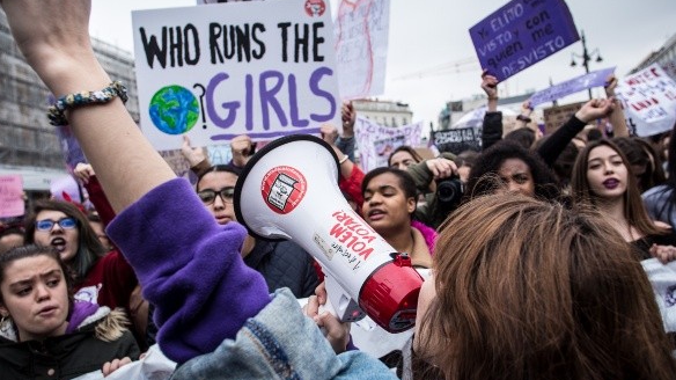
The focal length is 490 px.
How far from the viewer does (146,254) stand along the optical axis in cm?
70

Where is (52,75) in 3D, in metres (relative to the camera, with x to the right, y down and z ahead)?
(-0.41, -0.17, 0.70)

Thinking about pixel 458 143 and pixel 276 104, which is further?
pixel 458 143

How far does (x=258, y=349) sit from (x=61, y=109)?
448 millimetres

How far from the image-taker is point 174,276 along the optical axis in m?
0.66

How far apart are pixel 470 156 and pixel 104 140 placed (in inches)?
175

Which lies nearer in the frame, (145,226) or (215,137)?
(145,226)

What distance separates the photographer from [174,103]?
3054 millimetres

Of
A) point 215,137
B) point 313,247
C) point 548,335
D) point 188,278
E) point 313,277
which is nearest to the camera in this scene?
point 188,278

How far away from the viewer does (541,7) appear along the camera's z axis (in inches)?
167

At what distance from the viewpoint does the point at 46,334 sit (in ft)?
6.89

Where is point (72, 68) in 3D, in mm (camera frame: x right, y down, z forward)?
(-390, -177, 712)

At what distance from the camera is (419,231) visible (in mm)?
2769

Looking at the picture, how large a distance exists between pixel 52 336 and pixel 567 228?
2.13m

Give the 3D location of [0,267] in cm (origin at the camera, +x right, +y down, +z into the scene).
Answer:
(-154, 35, 221)

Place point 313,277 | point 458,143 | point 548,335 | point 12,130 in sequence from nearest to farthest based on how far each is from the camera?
point 548,335 < point 313,277 < point 458,143 < point 12,130

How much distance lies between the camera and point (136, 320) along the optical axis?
2.72 m

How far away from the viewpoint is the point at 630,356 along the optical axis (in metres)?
0.82

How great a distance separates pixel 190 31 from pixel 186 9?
0.45ft

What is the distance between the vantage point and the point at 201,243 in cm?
69

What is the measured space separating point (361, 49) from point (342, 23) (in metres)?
0.39

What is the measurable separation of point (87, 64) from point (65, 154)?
3.30 meters

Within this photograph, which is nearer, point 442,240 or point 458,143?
point 442,240
